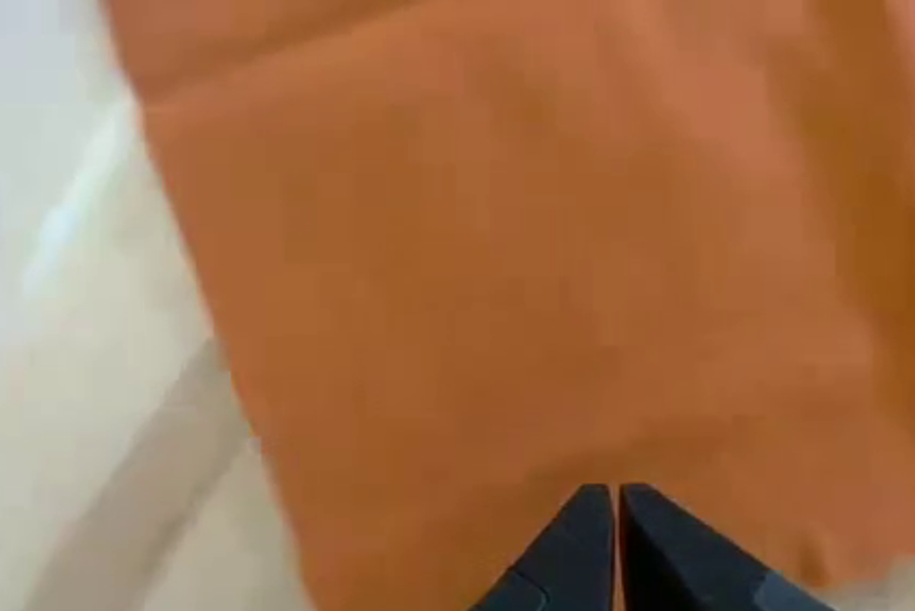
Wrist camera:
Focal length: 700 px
Is it a move to the right to line the TCP up with the cloth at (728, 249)?
yes
camera to the cloth distance pls
No need to be exact.
Approximately 0.12m.
For the tool to point directly at the cloth, does it move up or down in the camera picture?
Nudge it up.
